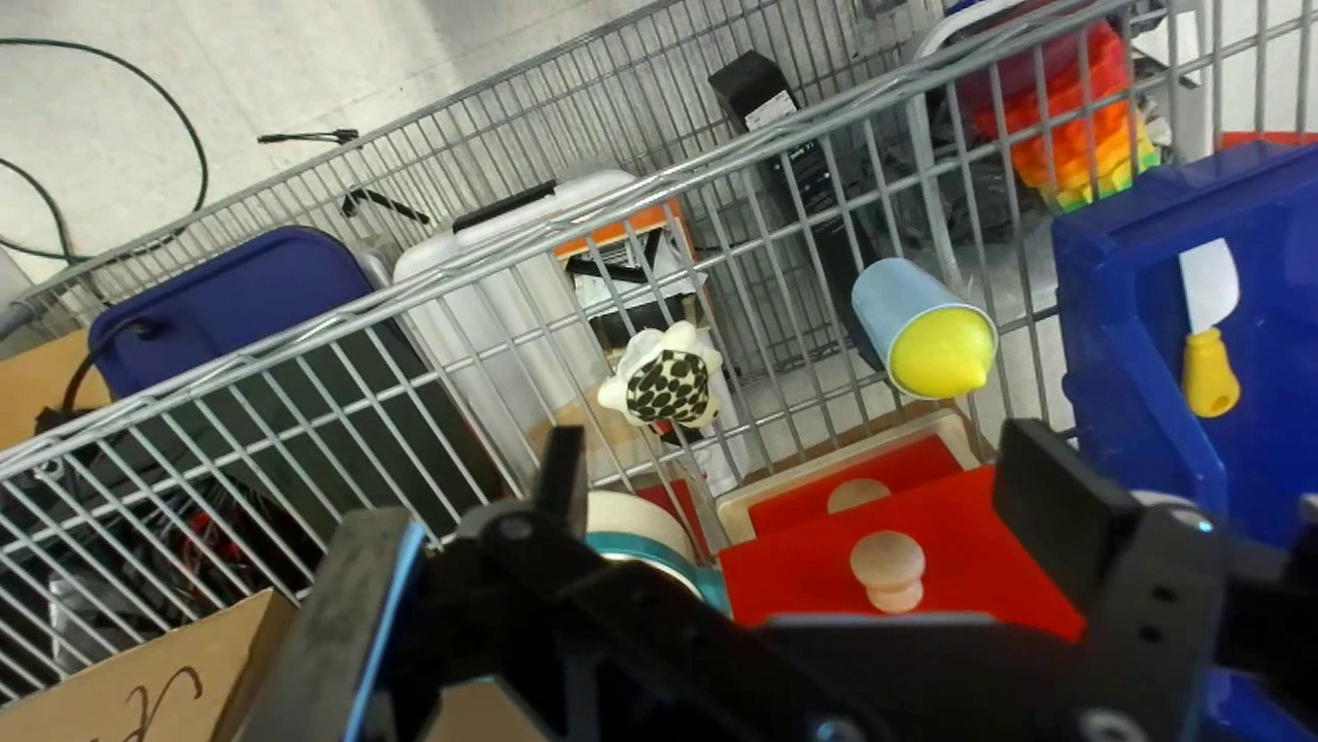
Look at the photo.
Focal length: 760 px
Drag the yellow-topped cup horizontally toward the nearest side edge of the frame. Which of its sides is at the back, left or right?
left
Which of the yellow-topped cup or the round wooden knob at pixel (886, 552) would a wiper moving downward from the image's top border reach sooner?
the yellow-topped cup
